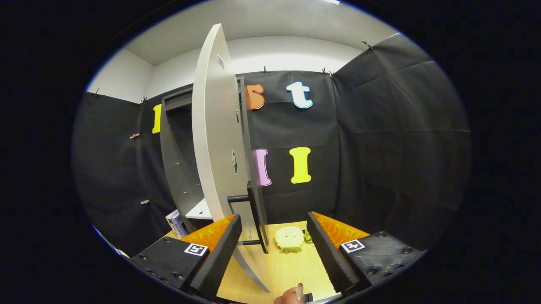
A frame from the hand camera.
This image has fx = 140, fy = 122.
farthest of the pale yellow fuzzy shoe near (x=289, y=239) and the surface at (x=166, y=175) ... the pale yellow fuzzy shoe near (x=289, y=239)
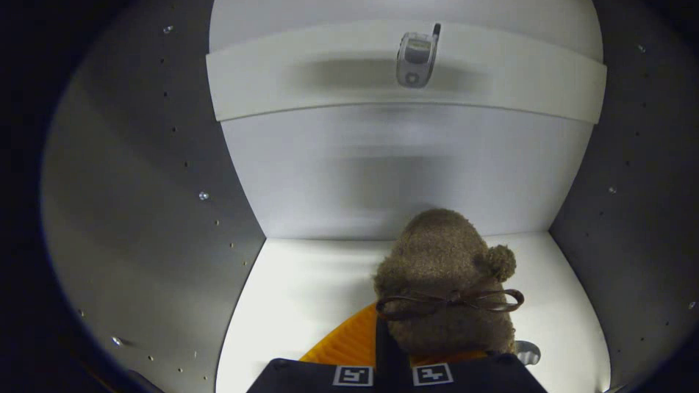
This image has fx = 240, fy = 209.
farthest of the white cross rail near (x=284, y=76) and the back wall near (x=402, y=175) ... the back wall
